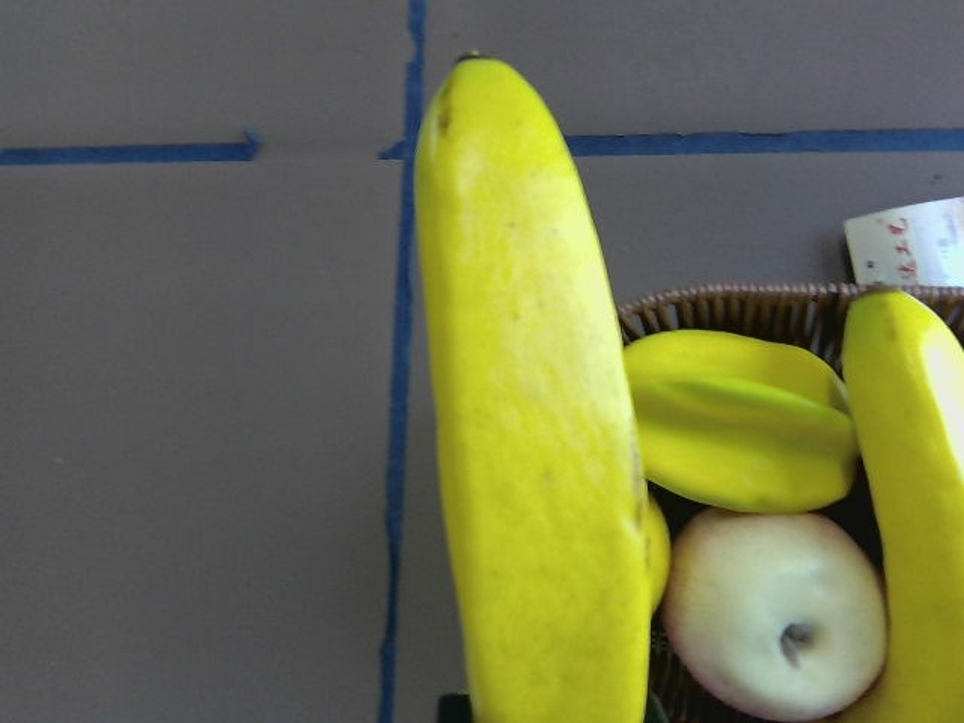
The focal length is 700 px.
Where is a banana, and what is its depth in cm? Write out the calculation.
Position in the image: (539, 466)
Endpoints: (436, 402), (625, 382)
Size in pixels = √((625 − 436)² + (402 − 382)²) = 190 px
Physical size ≈ 3.2 cm
Depth = focal length × physical size ÷ size in pixels = 700 × 3.2 ÷ 190 = 11.8 cm
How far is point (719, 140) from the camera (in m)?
0.33
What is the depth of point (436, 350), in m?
0.12
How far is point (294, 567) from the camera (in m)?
0.37
